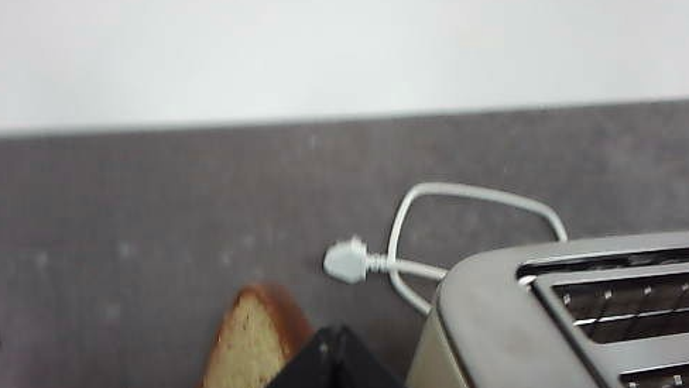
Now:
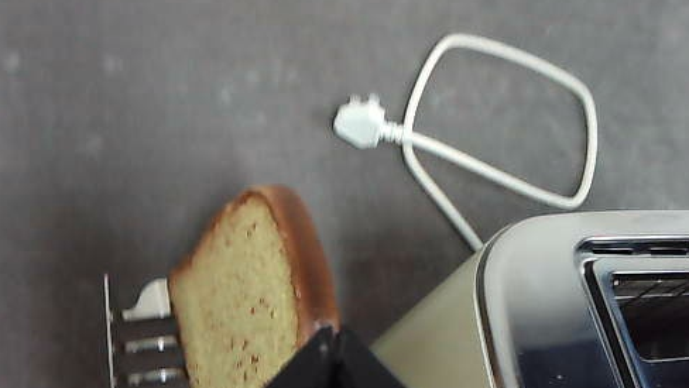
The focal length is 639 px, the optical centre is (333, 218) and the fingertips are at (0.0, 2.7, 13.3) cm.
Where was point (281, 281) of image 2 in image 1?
[273, 351]
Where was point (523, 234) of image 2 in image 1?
[470, 267]
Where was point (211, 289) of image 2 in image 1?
out of view
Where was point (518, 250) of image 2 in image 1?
[468, 278]
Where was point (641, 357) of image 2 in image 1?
[596, 344]
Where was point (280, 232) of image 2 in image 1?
[267, 309]
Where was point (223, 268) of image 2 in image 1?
[228, 372]
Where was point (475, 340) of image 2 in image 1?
[447, 364]
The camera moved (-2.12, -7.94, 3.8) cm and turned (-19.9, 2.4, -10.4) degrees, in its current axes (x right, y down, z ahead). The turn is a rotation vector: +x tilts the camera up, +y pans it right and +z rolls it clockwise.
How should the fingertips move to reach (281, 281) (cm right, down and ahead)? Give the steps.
Match in image 1: (273, 351)
Lens distortion: small
Without the rotation = (273, 351) rotated by (19.9, -2.4, 10.4) degrees = (244, 112)
Disparity in y = 112 - 281 = -169 px
Pixels from centre = 112 - 218 = -106 px
Depth = (focal length * move down - pixels from centre * move ahead) / disparity = (639 * (-7.94) - (-106) * 3.8) / (-169) = (-5073.66 - (-402.8)) / (-169) = -4670.86 / (-169) = 27.6 cm
Right of the camera = (x - centre x) * depth / focal length = (281 - 333) * 27.6 / 639 = -2.2 cm
Down from the camera = (y - centre y) * depth / focal length = (281 - 218) * 27.6 / 639 = 2.7 cm
From the fingertips = (right, down, depth) - fingertips = (-2.2, 2.7, 27.6) - (0.0, 2.7, 13.3) = (-2.2, 0.0, 14.3) cm
Is that point where the fingertips would close? no
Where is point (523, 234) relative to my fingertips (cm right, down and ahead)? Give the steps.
Match in image 1: (470, 267)
Lens distortion: small
Without the rotation = (470, 267) rotated by (19.9, -2.4, 10.4) degrees = (455, 65)
Disparity in y = 65 - 234 = -169 px
Pixels from centre = 65 - 218 = -153 px
Depth = (focal length * move down - pixels from centre * move ahead) / disparity = (639 * (-7.94) - (-153) * 3.8) / (-169) = (-5073.66 - (-581.4)) / (-169) = -4492.26 / (-169) = 26.6 cm
Right of the camera = (x - centre x) * depth / focal length = (523 - 333) * 26.6 / 639 = 7.9 cm
Down from the camera = (y - centre y) * depth / focal length = (234 - 218) * 26.6 / 639 = 0.7 cm
From the fingertips = (right, down, depth) - fingertips = (7.9, 0.7, 26.6) - (0.0, 2.7, 13.3) = (7.9, -2.0, 13.3) cm
Is that point where the fingertips would close? no
